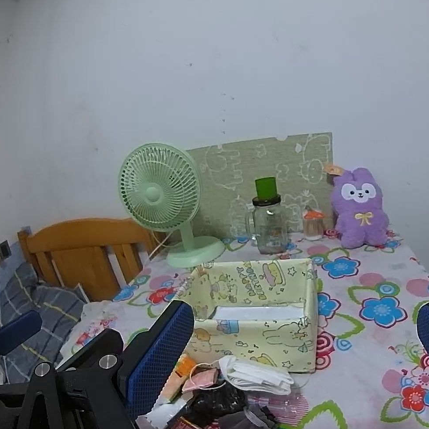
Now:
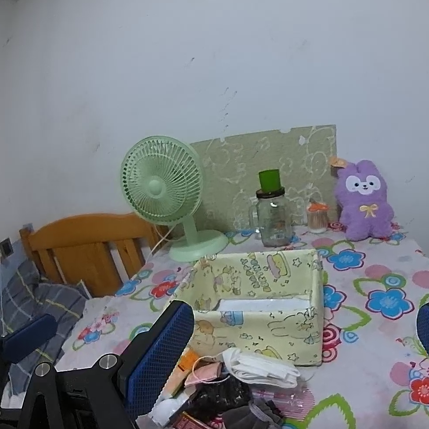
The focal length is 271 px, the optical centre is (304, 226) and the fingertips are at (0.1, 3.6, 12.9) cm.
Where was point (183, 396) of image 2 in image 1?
[181, 401]
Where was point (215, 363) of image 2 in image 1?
[212, 369]
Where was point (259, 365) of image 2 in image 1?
[254, 373]
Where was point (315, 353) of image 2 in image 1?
[308, 361]
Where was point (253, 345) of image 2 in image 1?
[248, 353]
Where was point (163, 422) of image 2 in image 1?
[161, 426]
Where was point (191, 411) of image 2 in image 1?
[188, 416]
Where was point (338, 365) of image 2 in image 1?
[331, 372]
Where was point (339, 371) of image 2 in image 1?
[332, 378]
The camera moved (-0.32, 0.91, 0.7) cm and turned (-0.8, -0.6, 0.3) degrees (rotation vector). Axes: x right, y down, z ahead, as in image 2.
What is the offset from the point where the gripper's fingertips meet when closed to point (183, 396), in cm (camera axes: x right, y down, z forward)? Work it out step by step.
In image 1: (181, 401)
Lens distortion: too large to triangulate
Depth ≈ 25.3 cm
Right of the camera ≈ -14.4 cm
Down from the camera ≈ 20.2 cm
Offset = (right, down, depth) − fingertips = (-14.4, 20.2, 25.3) − (0.1, 3.6, 12.9) = (-14.5, 16.6, 12.4) cm
Would the fingertips close on that exact spot? no
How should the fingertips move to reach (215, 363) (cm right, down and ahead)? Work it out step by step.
In image 1: (212, 369)
Lens distortion: too large to triangulate
Depth ≈ 31.7 cm
Right of the camera ≈ -12.0 cm
Down from the camera ≈ 18.3 cm
Offset = (right, down, depth) − fingertips = (-12.0, 18.3, 31.7) − (0.1, 3.6, 12.9) = (-12.1, 14.7, 18.8) cm
Would the fingertips close on that exact spot? no
